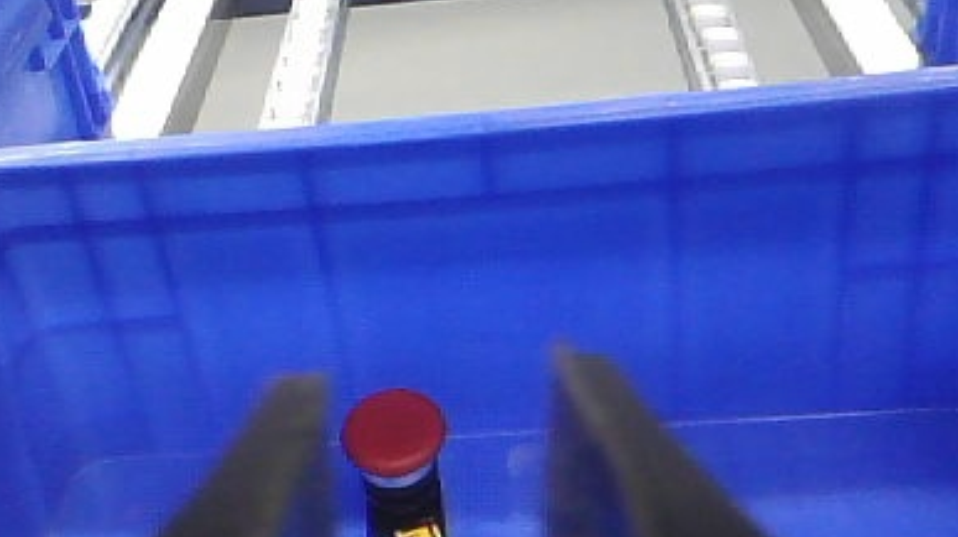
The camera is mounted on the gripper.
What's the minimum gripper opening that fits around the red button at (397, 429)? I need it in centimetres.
3.7 centimetres
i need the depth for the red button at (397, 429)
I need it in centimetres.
44.6 centimetres
